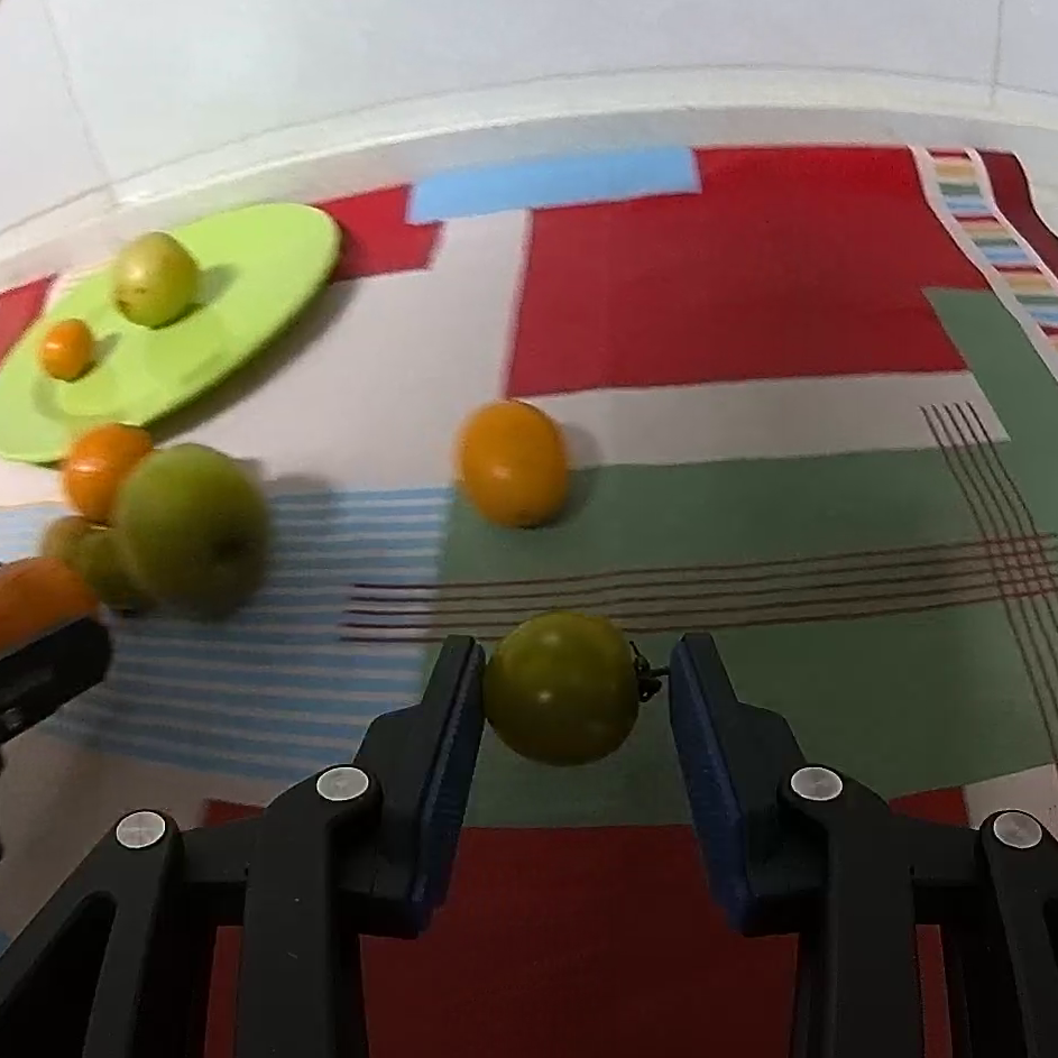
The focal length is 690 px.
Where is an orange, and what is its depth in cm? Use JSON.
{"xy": [507, 451], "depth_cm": 18.7}
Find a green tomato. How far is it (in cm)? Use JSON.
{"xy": [563, 689], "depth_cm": 10.6}
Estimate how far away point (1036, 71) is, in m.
0.310
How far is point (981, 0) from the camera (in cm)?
28.4
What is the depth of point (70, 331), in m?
0.283
